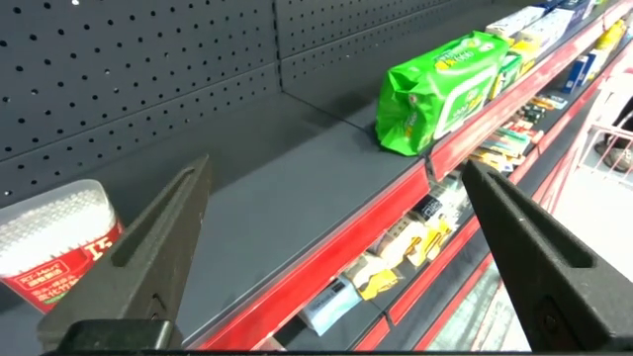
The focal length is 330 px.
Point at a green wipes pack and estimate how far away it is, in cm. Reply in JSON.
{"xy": [439, 88], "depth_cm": 37.0}
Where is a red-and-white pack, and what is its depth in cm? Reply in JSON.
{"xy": [53, 241], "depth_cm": 26.5}
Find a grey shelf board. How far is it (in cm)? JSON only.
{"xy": [286, 197], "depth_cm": 38.0}
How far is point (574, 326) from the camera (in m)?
0.07
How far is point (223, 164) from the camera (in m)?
0.43
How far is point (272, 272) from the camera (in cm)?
30.1
